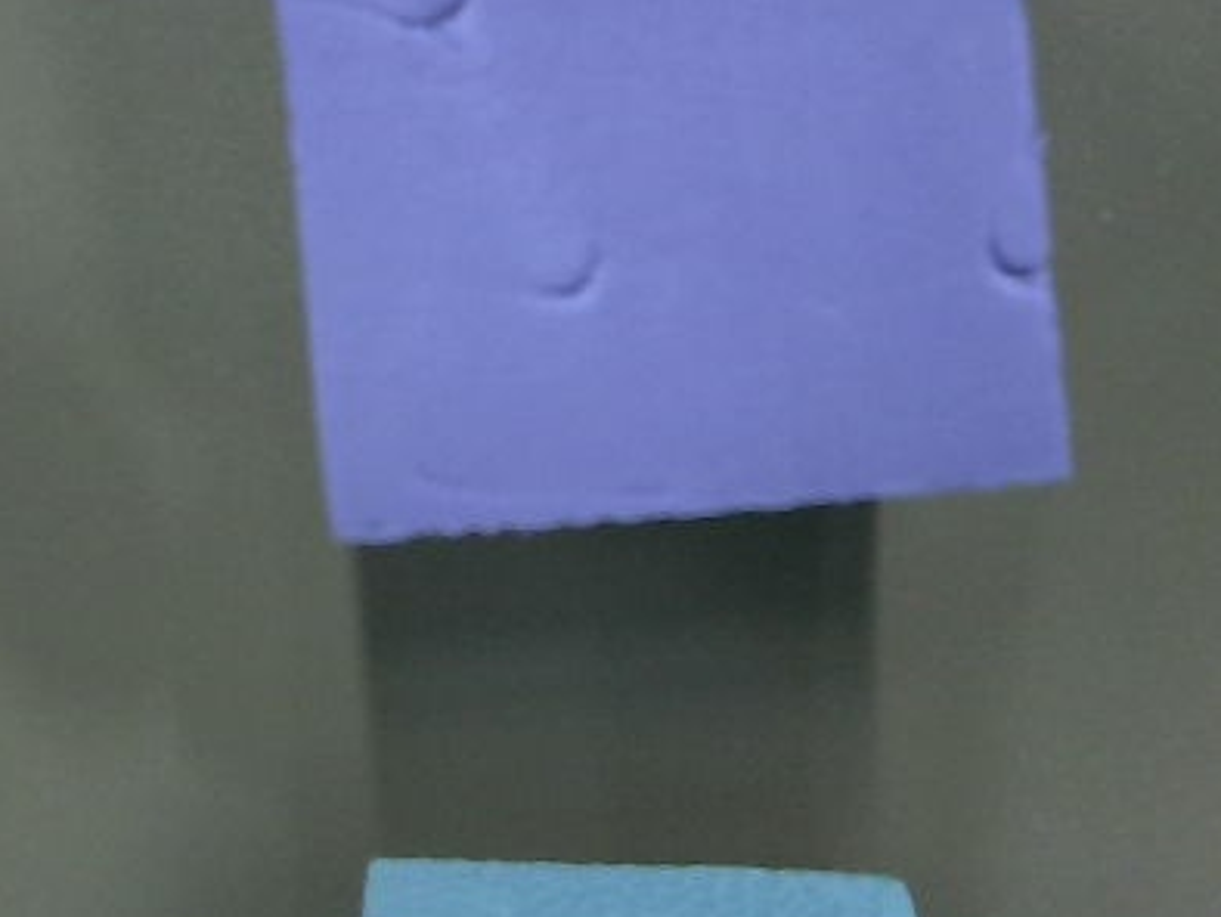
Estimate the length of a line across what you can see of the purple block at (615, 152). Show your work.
Physical size ≈ 5.8 cm
Edge pixels: (300, 183), (1037, 112)
Size in pixels = √((1037 - 300)² + (183 - 112)²) = 740 px
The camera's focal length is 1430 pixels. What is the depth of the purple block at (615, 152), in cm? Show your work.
Distance from the camera = focal length × physical size / size in pixels = 1430 × 5.8 / 740 = 11.2 cm
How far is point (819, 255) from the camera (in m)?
0.112
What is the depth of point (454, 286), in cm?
11.2
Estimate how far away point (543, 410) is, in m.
0.113
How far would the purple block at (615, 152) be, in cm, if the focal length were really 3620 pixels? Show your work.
Distance from the camera = focal length × physical size / size in pixels = 3620 × 5.8 / 740 = 28.4 cm
